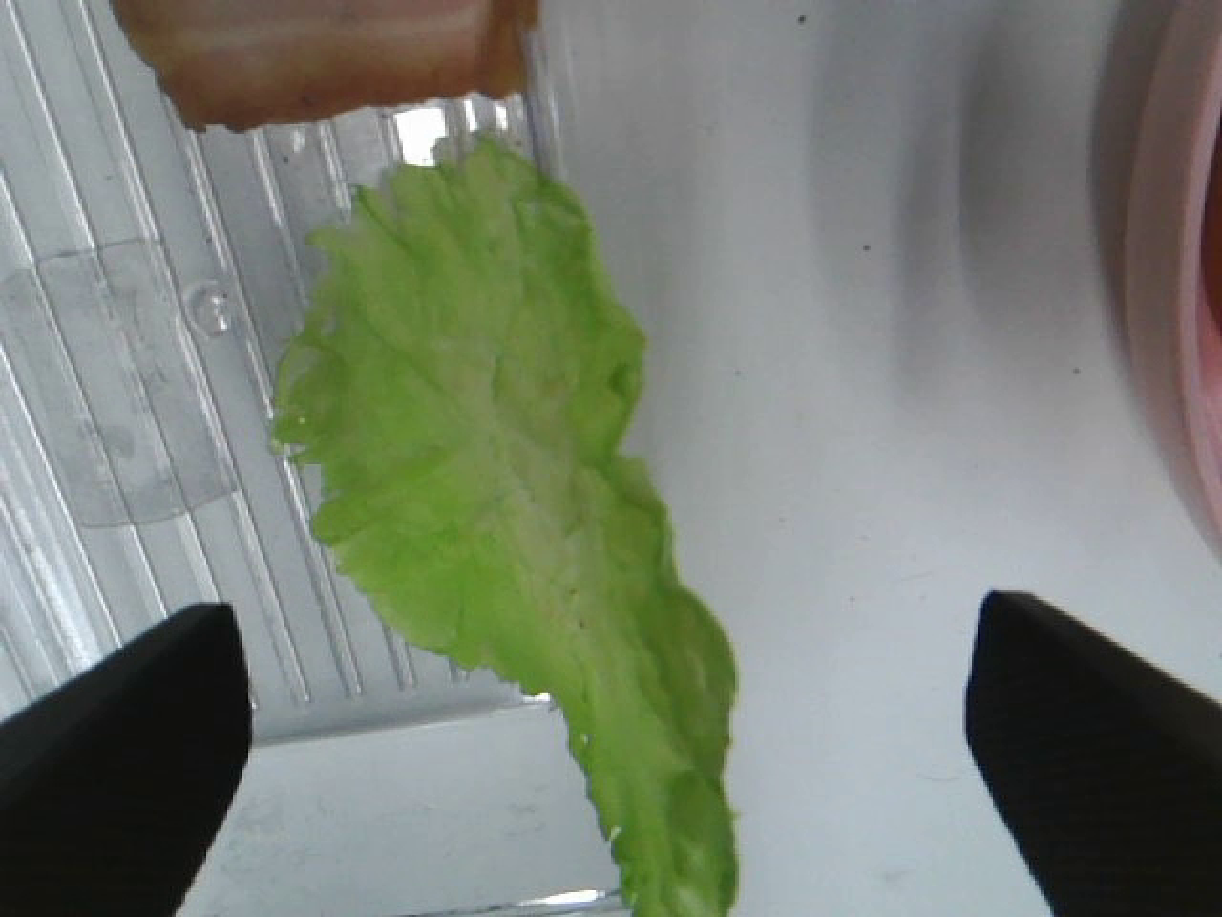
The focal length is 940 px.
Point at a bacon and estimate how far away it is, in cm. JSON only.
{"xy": [239, 65], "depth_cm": 14.3}
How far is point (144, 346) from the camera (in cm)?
16.8
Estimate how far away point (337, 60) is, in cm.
14.5
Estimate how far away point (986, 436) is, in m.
0.180
